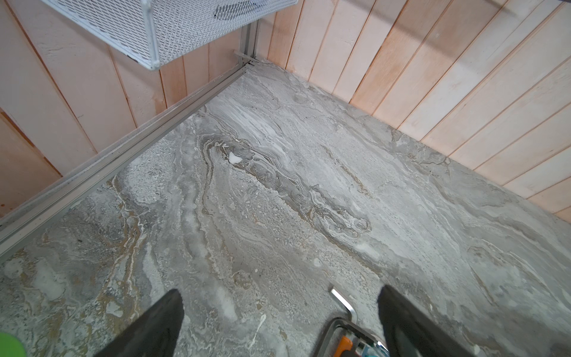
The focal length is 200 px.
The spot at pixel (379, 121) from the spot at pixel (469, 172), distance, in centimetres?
23.1 centimetres.
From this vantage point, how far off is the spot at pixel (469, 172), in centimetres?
46.2 centimetres.
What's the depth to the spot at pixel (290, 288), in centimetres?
22.8 centimetres.
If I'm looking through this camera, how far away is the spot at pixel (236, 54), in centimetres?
50.5 centimetres.
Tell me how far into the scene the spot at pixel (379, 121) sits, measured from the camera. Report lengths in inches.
18.8 inches.
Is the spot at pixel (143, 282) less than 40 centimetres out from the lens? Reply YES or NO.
YES.
